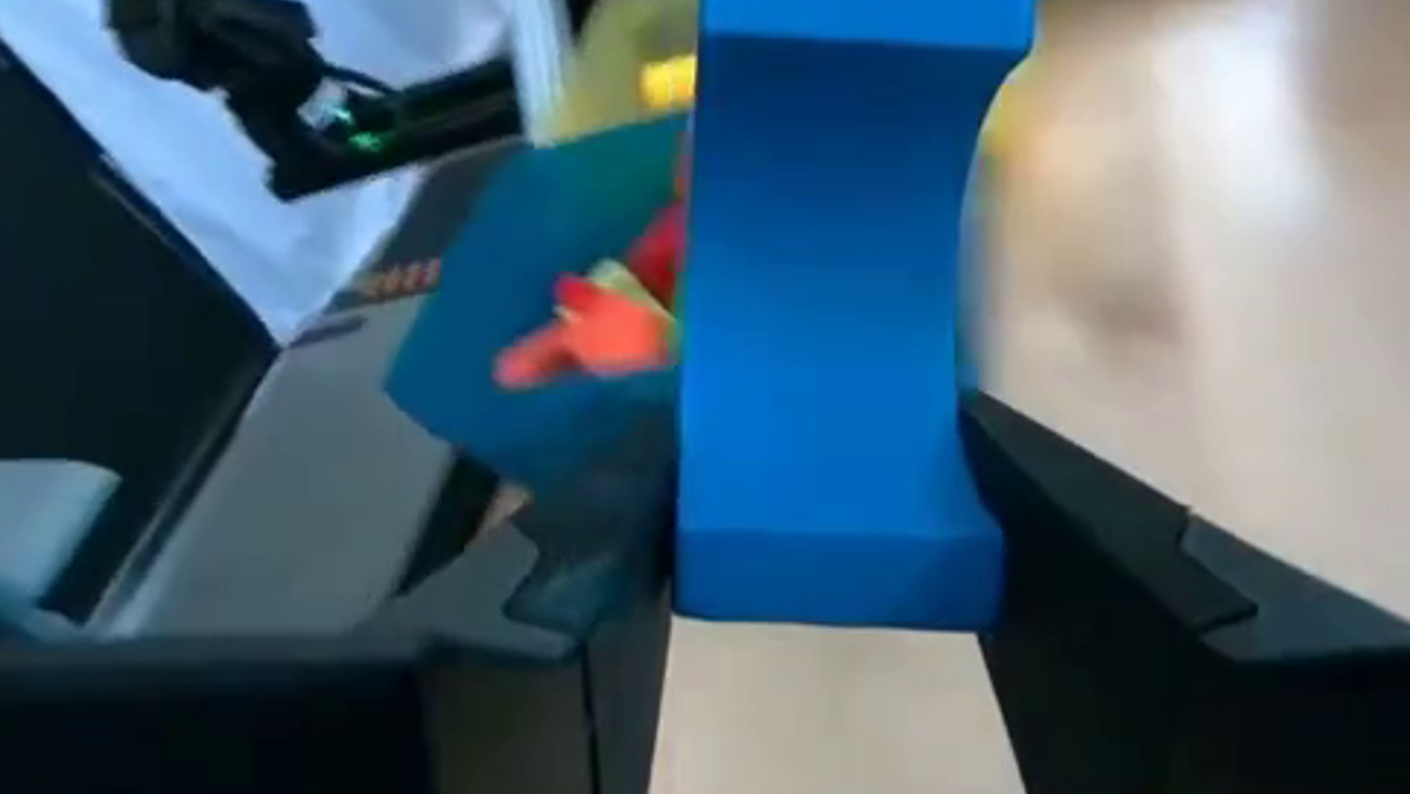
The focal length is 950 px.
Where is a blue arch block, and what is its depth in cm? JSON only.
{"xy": [842, 258], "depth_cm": 9.3}
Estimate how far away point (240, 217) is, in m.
2.272
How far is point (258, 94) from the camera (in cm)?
58.0
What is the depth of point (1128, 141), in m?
0.331
